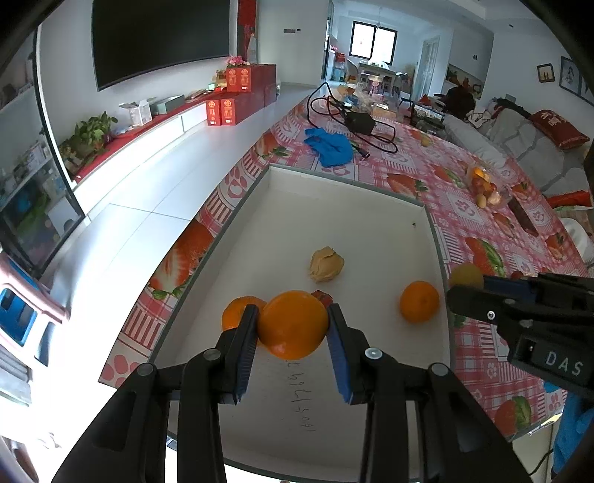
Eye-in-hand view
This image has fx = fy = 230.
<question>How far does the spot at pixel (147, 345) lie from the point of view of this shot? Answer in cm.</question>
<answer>14.2 centimeters.</answer>
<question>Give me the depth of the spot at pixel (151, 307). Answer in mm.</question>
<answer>153 millimeters.</answer>
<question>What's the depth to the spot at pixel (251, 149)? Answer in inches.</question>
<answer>11.8 inches.</answer>
